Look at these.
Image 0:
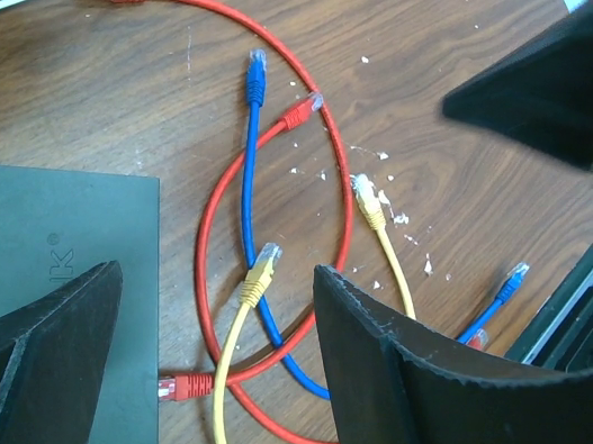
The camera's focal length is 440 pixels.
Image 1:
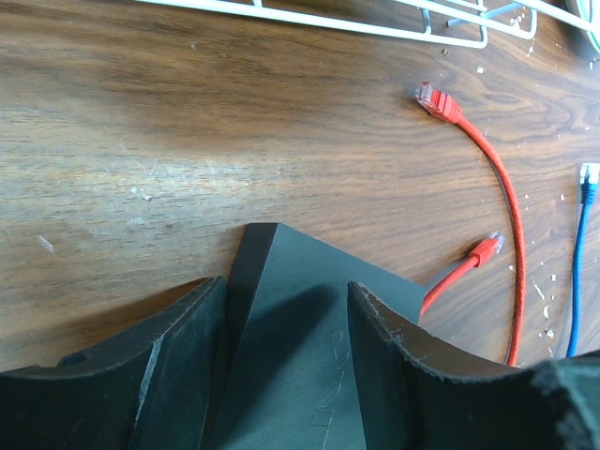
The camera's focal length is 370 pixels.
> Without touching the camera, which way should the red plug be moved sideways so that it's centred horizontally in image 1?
left
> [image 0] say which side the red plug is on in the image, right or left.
left
